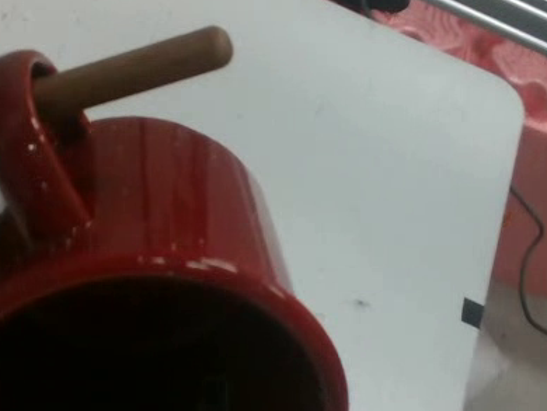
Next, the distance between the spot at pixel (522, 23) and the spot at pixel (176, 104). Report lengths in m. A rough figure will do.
0.44
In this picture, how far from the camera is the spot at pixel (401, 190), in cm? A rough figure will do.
58
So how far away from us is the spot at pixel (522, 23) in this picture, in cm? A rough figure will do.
85
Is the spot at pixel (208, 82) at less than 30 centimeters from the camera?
No.
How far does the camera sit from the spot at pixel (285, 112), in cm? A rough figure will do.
59
